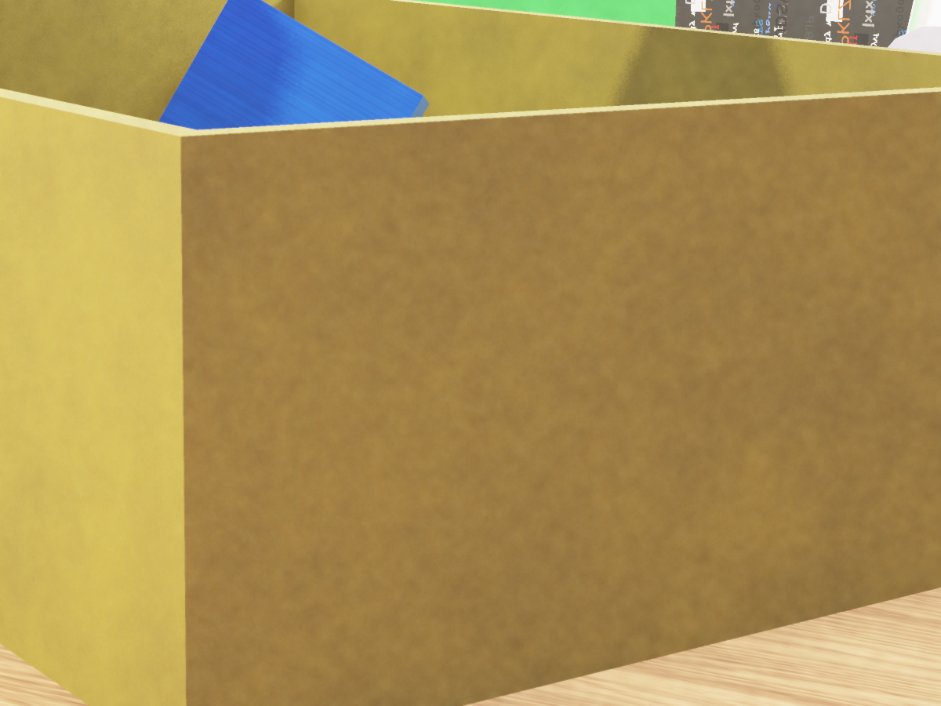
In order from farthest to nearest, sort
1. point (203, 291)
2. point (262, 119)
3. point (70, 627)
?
point (262, 119) > point (70, 627) > point (203, 291)

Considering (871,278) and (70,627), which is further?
(871,278)

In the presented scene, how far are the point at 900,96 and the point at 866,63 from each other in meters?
0.196

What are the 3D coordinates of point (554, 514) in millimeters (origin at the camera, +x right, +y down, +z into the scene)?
(25, 47, 641)

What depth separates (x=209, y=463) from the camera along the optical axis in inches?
22.39

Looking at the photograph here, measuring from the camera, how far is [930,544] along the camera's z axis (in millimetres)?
742

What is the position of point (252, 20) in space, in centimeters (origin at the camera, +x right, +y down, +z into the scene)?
(-7.9, -12.1, 79.8)

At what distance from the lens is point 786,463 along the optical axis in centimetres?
69.4

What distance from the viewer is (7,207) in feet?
2.090

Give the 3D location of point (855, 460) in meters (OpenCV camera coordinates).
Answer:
(0.125, 0.035, 0.712)

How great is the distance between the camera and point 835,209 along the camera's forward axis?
686 millimetres

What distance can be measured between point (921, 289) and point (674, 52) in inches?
11.51

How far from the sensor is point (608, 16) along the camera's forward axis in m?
4.159

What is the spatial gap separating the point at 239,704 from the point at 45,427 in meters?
0.105

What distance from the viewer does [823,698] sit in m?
0.645

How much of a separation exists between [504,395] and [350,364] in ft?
0.177

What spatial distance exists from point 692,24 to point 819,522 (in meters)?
0.511

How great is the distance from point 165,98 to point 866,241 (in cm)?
59.3

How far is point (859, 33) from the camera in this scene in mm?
1088

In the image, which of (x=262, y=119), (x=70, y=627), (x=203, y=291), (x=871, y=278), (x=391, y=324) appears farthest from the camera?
(x=262, y=119)

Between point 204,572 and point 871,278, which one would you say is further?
point 871,278

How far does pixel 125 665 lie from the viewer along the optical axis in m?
0.606
